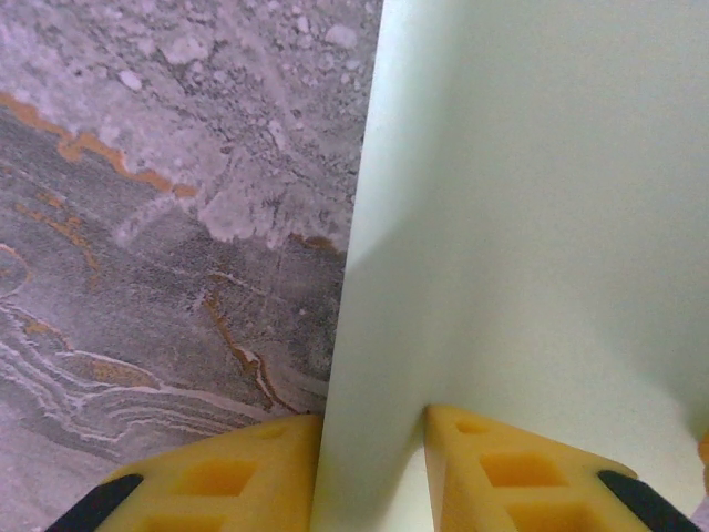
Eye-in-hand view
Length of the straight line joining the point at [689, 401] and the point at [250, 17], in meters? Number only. 0.120
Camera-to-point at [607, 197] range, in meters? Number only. 0.079
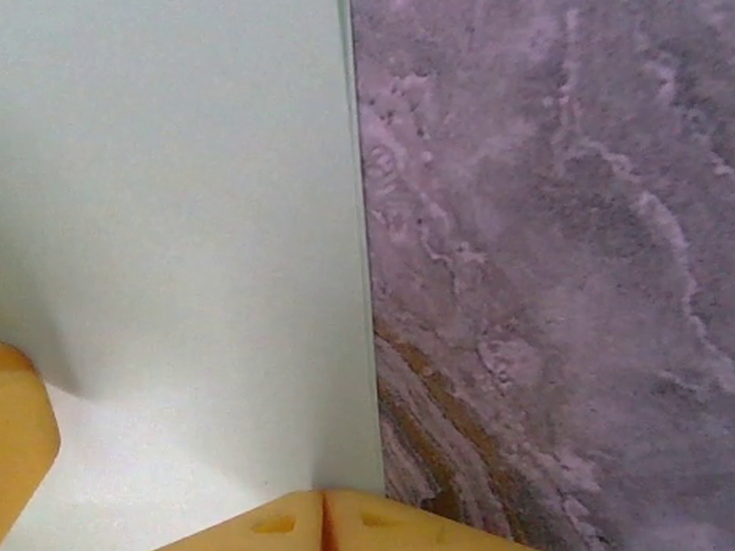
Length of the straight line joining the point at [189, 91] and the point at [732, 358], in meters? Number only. 0.065
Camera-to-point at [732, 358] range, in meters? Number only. 0.063
